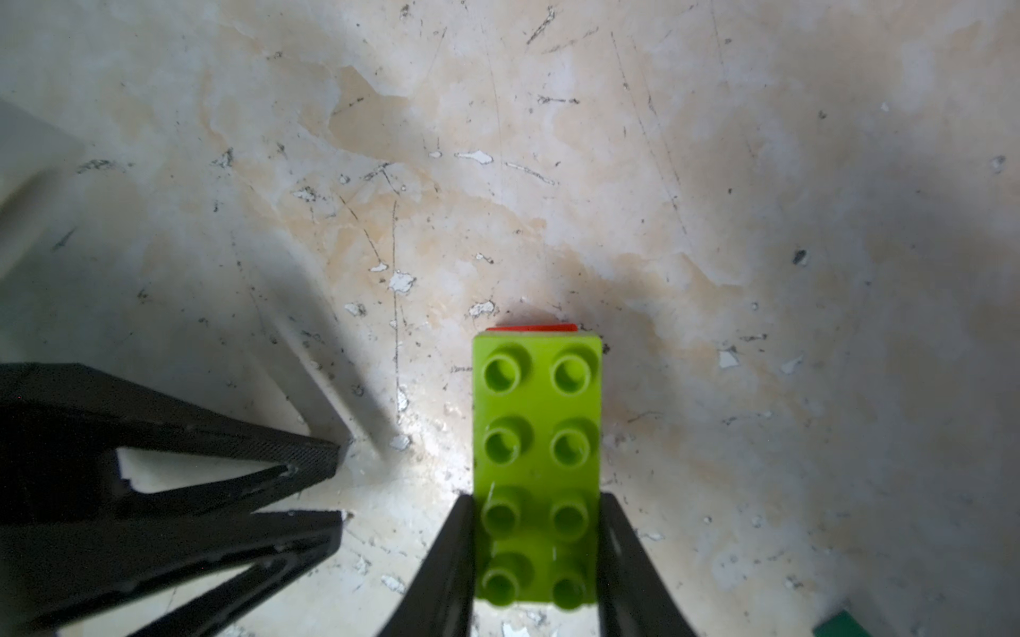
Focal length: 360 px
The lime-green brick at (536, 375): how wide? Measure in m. ~0.028 metres
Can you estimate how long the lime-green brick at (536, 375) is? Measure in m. ~0.057 metres
